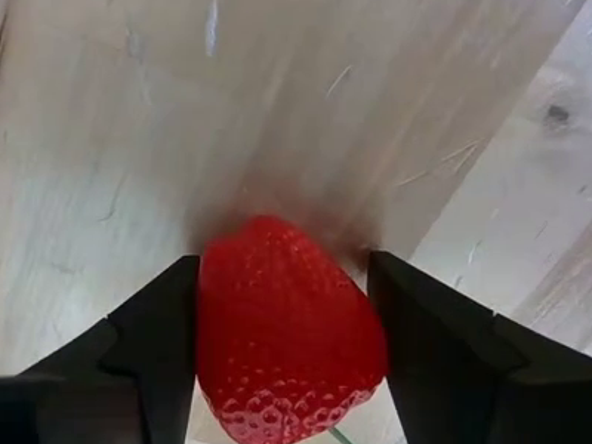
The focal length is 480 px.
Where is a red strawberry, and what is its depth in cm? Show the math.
Location: (289, 341)
Edges: (223, 239), (330, 425)
Size in the image = √((330 − 223)² + (425 − 239)²) = 215 px
Physical size ≈ 4.1 cm
Distance = focal length × physical size ÷ size in the image = 480 × 4.1 ÷ 215 = 9.2 cm
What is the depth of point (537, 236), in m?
0.106
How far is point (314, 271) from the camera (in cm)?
9.6
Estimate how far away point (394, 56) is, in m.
0.088
